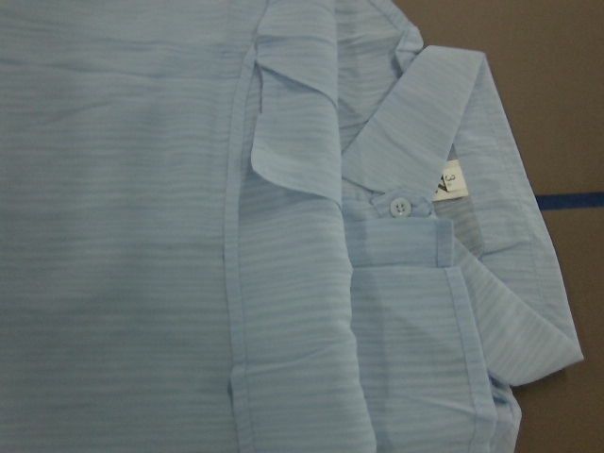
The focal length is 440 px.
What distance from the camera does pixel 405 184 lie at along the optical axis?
0.848 ft

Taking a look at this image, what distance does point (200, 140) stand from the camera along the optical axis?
0.261m

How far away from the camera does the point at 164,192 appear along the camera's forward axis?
0.809ft

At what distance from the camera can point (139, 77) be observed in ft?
0.902

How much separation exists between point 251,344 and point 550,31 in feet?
0.986

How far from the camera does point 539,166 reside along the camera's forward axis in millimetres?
273

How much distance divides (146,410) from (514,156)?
25.1cm

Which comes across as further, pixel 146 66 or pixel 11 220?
pixel 146 66

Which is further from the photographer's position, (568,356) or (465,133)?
(465,133)

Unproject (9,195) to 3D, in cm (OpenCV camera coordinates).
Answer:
(-16.2, -1.6, 24.0)

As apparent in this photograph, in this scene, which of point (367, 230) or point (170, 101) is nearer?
point (367, 230)

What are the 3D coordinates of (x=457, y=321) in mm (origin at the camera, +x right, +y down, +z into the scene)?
(82, 51, 233)

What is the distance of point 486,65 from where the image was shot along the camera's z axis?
11.68 inches

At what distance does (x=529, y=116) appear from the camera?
286 mm

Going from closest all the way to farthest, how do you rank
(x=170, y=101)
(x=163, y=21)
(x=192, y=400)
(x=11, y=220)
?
(x=192, y=400)
(x=11, y=220)
(x=170, y=101)
(x=163, y=21)

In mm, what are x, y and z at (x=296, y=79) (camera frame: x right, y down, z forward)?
(-4, -94, 283)

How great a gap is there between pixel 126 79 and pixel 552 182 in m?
0.273

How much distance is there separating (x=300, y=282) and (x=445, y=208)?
9.6cm

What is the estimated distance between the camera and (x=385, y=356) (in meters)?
0.224

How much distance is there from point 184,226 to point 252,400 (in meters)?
0.098

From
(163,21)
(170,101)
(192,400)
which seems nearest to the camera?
(192,400)

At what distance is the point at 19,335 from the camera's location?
8.46 inches

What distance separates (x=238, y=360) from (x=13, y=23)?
10.36 inches
